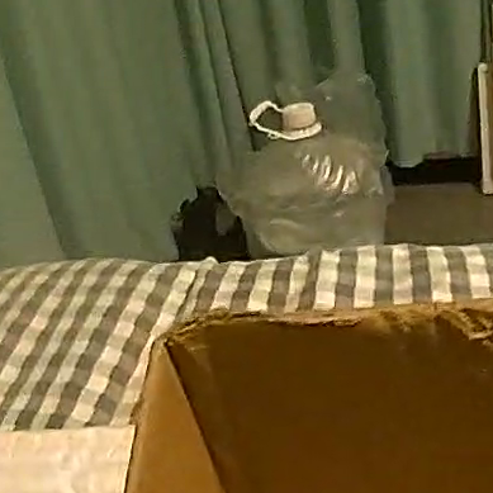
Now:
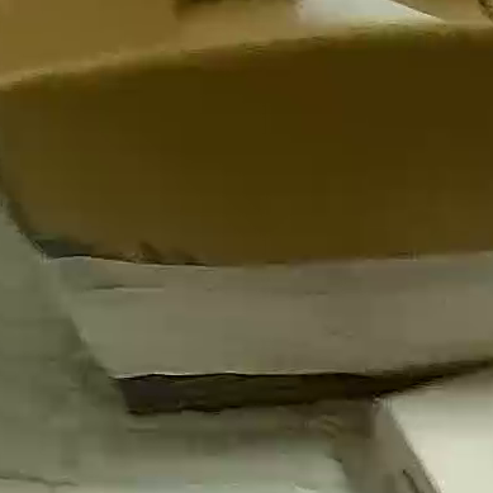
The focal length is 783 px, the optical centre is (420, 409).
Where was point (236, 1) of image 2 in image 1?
out of view
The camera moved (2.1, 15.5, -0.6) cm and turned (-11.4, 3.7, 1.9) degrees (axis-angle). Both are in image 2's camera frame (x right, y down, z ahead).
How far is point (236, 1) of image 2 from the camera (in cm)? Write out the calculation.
Match in image 1: out of view, so can't triangulate
Depth by eye: about 26.2 cm
